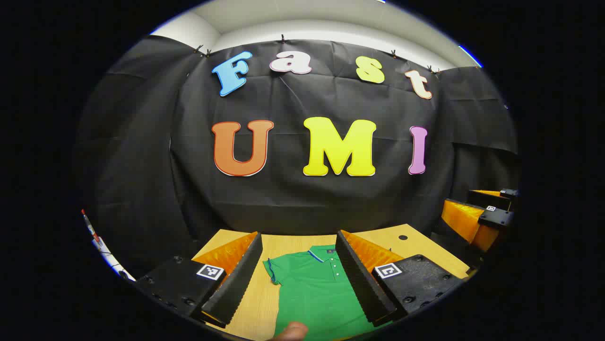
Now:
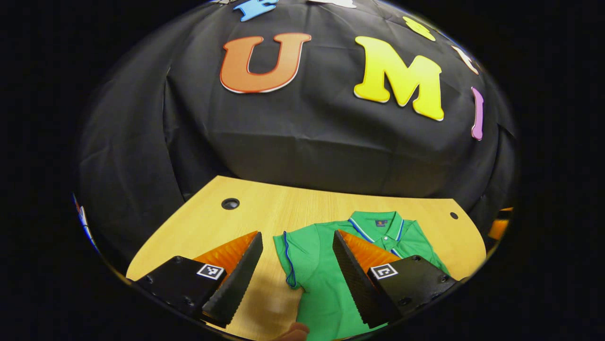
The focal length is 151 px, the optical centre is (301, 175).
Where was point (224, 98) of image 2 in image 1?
[219, 177]
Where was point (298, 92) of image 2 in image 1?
[269, 174]
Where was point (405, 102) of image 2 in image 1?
[340, 171]
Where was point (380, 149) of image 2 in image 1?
[325, 206]
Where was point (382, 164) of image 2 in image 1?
[328, 214]
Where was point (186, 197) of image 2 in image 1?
[197, 243]
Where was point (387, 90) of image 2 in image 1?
[326, 166]
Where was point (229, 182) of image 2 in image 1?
[229, 234]
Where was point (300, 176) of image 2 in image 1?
[276, 228]
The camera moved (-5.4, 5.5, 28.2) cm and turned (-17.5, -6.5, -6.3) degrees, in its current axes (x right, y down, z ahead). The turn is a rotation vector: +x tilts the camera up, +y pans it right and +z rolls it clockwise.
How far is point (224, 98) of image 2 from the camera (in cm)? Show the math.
Same point in image 1: (219, 177)
Lens distortion: too large to triangulate
Depth ≈ 38.8 cm
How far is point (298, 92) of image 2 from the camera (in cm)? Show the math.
Same point in image 1: (269, 174)
Lens distortion: too large to triangulate
Depth ≈ 37.2 cm
